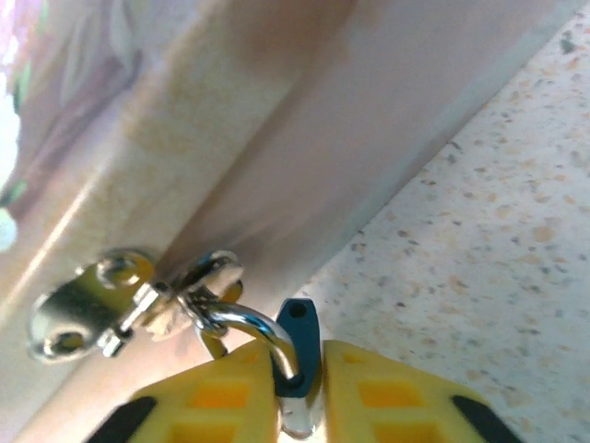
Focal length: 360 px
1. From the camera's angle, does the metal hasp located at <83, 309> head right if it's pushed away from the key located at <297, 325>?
no
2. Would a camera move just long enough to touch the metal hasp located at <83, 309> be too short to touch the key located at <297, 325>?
yes
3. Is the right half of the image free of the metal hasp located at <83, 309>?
yes
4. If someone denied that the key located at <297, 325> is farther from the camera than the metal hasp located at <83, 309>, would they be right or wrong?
wrong
